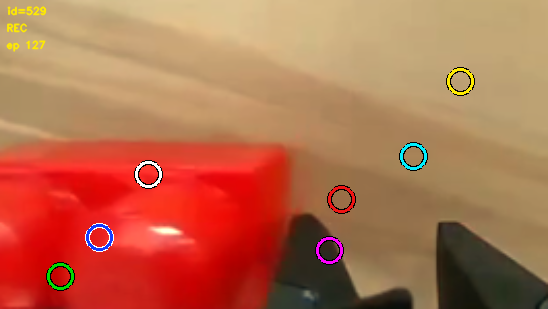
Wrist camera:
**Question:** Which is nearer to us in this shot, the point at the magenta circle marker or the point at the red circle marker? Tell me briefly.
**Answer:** The nearer one is the point at the magenta circle marker.

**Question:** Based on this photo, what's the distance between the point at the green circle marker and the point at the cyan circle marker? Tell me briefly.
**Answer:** I get 6.8 cm.

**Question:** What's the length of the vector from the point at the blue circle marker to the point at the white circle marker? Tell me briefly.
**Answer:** Around 1.5 cm.

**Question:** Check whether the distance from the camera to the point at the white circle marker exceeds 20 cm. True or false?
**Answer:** False.

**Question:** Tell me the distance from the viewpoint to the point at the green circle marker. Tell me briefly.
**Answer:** I'd estimate 10.9 cm.

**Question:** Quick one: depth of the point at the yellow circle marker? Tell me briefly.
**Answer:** Roughly 10.8 cm.

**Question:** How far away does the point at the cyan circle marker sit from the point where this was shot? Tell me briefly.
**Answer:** Looks like 11.5 cm.

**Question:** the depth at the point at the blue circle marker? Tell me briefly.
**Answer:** Estimated at 10.1 cm.

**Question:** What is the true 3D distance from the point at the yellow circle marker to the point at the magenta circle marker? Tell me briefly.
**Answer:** Approximately 4.3 cm.

